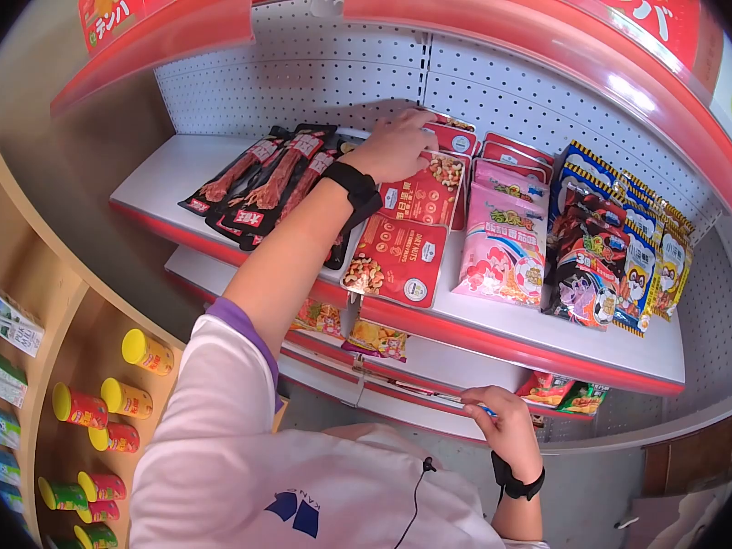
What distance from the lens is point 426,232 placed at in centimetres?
38.0

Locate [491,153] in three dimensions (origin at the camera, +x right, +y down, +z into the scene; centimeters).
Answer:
(20.7, -19.9, 40.0)

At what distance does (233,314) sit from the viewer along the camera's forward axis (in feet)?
0.730

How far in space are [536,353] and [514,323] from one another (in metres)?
0.054

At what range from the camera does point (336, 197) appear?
276mm

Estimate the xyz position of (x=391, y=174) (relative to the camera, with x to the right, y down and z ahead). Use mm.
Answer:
(29, -111, 298)

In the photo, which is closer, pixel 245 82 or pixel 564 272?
pixel 564 272

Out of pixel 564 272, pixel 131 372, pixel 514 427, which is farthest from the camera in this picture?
pixel 131 372

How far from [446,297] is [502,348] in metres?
0.102

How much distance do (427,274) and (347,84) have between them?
34.2 centimetres

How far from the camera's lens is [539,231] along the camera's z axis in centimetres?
34.2

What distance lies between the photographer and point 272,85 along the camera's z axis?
1.408ft

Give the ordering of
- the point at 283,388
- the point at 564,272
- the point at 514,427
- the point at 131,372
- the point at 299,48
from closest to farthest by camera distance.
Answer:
the point at 514,427
the point at 564,272
the point at 299,48
the point at 131,372
the point at 283,388

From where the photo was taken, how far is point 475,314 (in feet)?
1.068

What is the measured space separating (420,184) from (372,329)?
1.053 ft

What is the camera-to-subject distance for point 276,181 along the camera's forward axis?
1.234 feet

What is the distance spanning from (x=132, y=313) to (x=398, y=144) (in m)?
0.475

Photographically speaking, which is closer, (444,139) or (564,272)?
(564,272)

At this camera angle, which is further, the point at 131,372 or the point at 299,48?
the point at 131,372

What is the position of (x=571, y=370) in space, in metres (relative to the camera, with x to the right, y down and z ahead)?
(0.293, 0.139, 0.305)

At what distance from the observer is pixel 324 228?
27.5cm

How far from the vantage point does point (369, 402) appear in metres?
1.127

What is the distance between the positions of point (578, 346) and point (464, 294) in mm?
187
